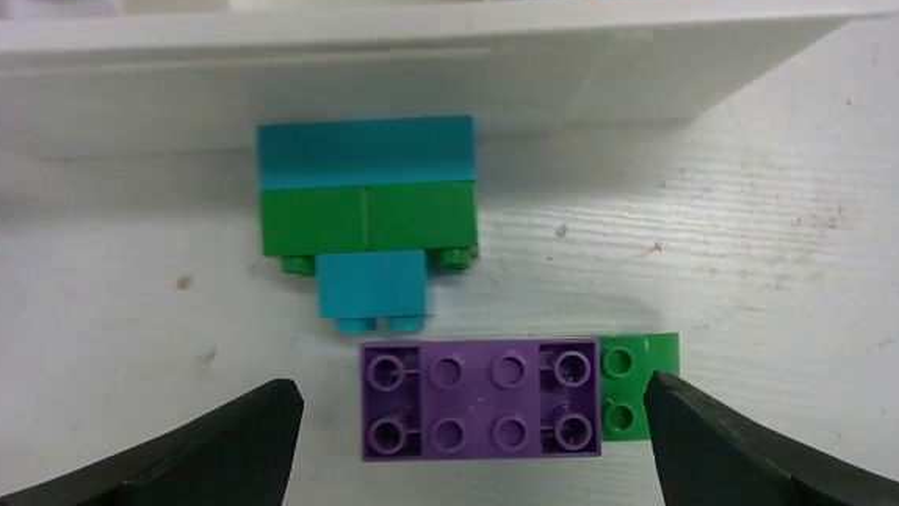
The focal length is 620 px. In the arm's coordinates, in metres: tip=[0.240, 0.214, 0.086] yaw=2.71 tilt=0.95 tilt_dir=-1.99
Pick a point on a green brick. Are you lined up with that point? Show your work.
Green brick: pixel (631, 356)
Where the gripper would land if it went straight down: (474, 386)
Error right in the picture ≈ 0.046 m
Error up in the picture ≈ 0.008 m
Picture right, in the arm's axes = (cos(yaw), sin(yaw)) = (cos(2.71), sin(2.71)) = (-0.908, 0.418)
Picture up, in the arm's axes = (-sin(yaw), cos(yaw)) = (-0.418, -0.908)
Move = error right × picture right + error up × picture up = 0.046 × (-0.908, 0.418) + 0.008 × (-0.418, -0.908) = (-0.045, 0.012) m
New position = tip + move = (0.240, 0.214) + (-0.045, 0.012) = (0.195, 0.226) m
Distance to move = √((-0.045)² + 0.012²) = 0.047 m
Lined up (within 0.02 m)? 0.047 ≥ 0.02, so no
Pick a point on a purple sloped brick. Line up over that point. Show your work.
Purple sloped brick: pixel (569, 361)
Where the gripper would land if it went straight down: (474, 386)
Error right in the picture ≈ 0.027 m
Error up in the picture ≈ 0.007 m
Picture right, in the arm's axes = (cos(yaw), sin(yaw)) = (cos(2.71), sin(2.71)) = (-0.908, 0.418)
Picture up, in the arm's axes = (-sin(yaw), cos(yaw)) = (-0.418, -0.908)
Move = error right × picture right + error up × picture up = 0.027 × (-0.908, 0.418) + 0.007 × (-0.418, -0.908) = (-0.027, 0.005) m
New position = tip + move = (0.240, 0.214) + (-0.027, 0.005) = (0.213, 0.219) m
Distance to move = √((-0.027)² + 0.005²) = 0.027 m
Lined up already (within 0.02 m)? 0.027 ≥ 0.02, so no
